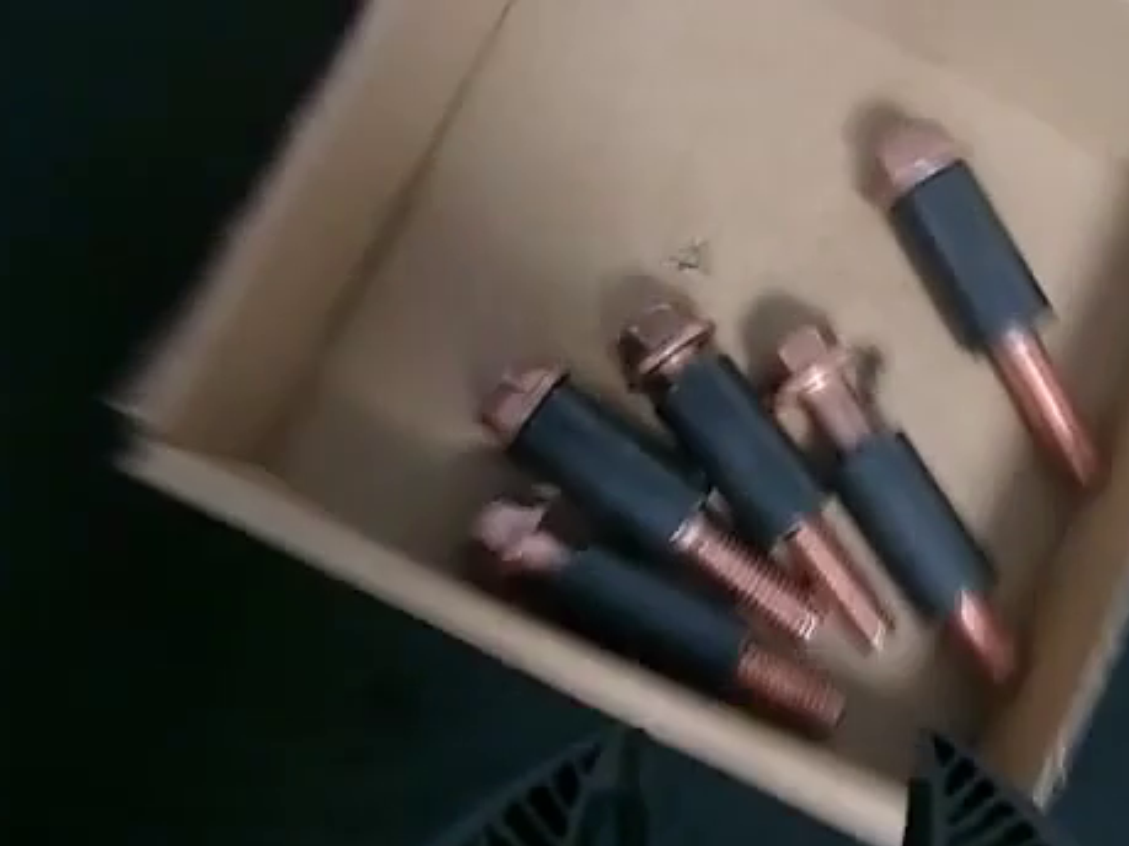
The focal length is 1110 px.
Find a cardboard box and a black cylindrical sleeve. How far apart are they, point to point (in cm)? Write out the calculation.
Cardboard box: at (498, 161), depth ≈ 22.4 cm
Black cylindrical sleeve: at (891, 493), depth ≈ 21.4 cm
Difference in the image plane ≈ 10.2 cm
Depth difference = 22.4 - 21.4 = 1.0 cm
Distance = √(difference in the image plane² + depth difference²) = √(10.2² + 1.0²) = 10.2 cm
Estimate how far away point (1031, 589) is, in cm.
22.7
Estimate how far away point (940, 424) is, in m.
0.226
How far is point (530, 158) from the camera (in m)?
0.224
